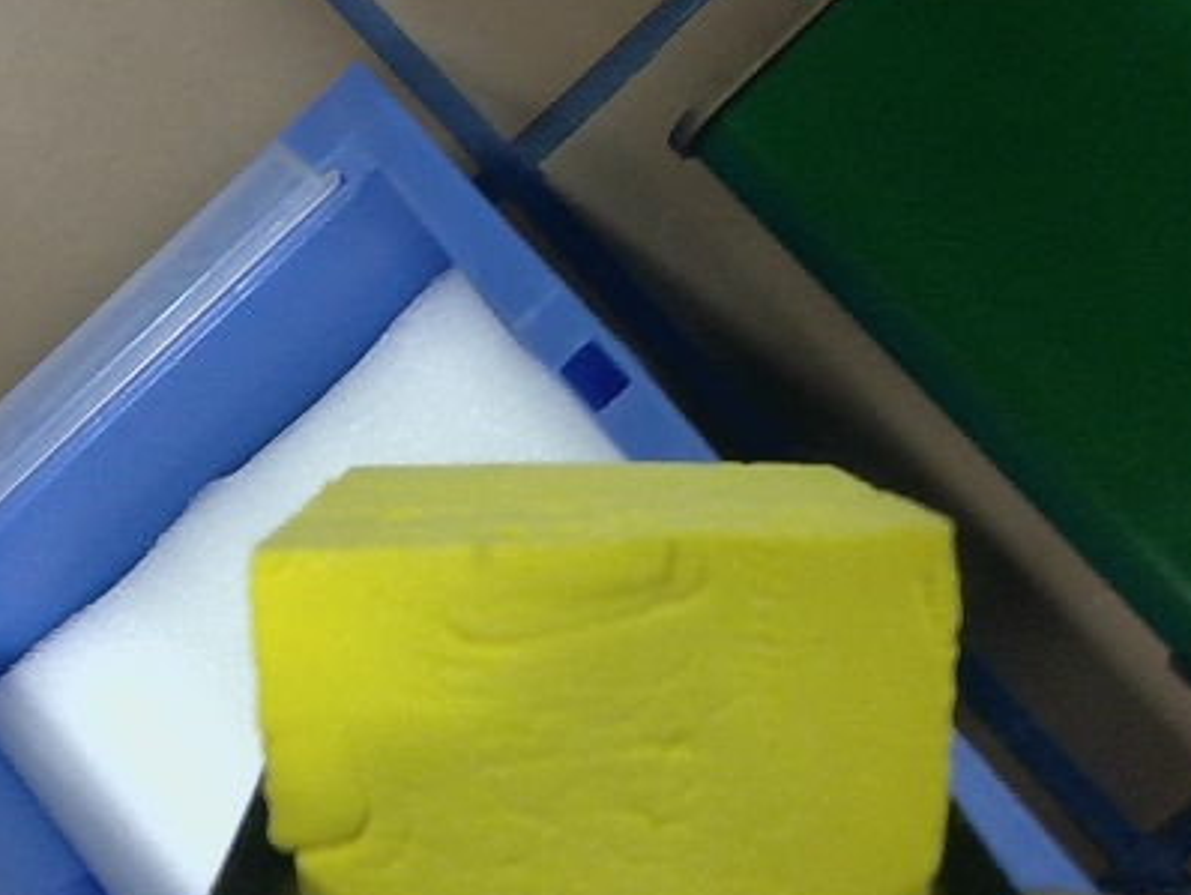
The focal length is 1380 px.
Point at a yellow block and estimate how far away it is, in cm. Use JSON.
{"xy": [605, 722], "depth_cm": 12.0}
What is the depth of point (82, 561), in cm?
35.0
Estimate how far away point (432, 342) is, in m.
0.35
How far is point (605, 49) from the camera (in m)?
0.38
